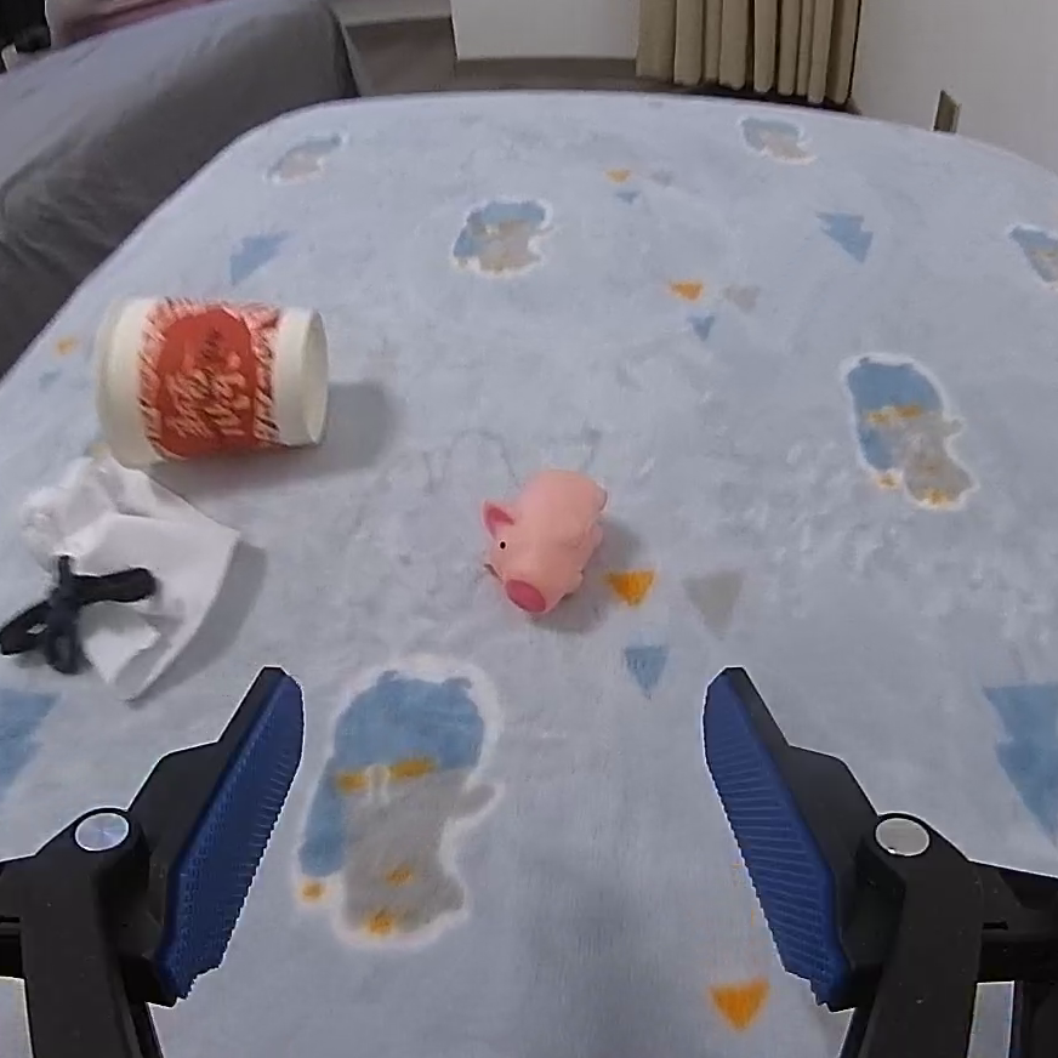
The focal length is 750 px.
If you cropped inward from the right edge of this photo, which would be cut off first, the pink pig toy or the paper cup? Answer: The pink pig toy.
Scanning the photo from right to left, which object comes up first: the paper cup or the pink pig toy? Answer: The pink pig toy.
